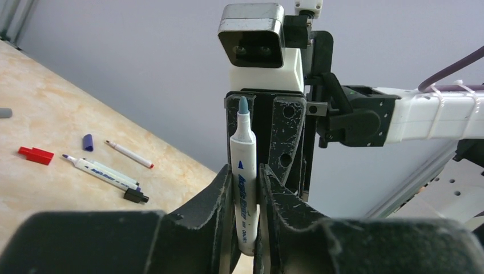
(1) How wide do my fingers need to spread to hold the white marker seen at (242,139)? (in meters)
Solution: 0.011 metres.
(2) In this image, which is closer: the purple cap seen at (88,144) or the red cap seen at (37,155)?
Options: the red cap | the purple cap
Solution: the red cap
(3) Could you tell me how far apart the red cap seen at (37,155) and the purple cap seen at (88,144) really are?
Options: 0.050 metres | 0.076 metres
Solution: 0.076 metres
